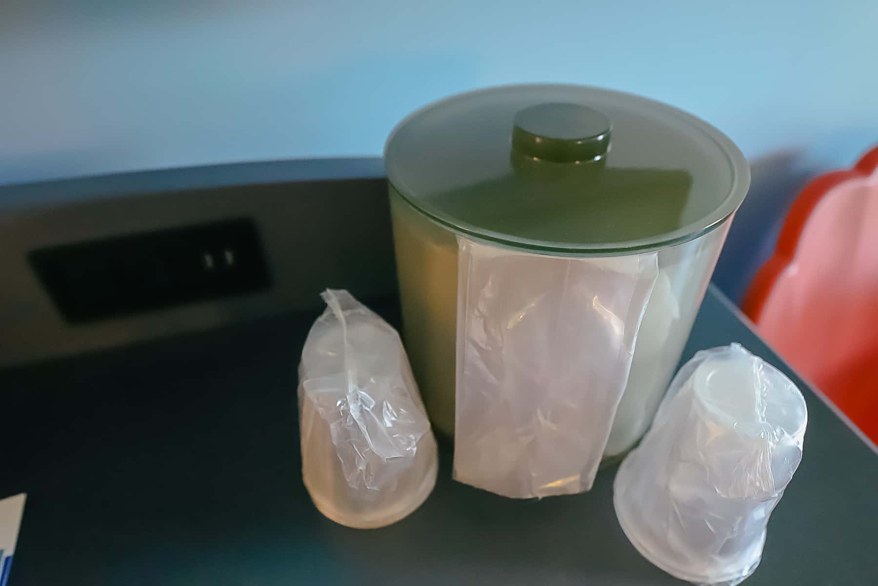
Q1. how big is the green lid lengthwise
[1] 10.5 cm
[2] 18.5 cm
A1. 2

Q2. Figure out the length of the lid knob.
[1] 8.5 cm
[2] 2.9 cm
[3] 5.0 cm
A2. 3

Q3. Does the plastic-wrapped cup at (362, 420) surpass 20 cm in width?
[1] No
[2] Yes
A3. 1

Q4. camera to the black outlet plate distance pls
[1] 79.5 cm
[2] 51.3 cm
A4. 2

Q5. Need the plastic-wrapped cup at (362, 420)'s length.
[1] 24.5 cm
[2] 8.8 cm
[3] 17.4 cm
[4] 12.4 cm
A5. 4

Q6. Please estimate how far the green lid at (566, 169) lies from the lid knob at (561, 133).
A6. 1.8 cm

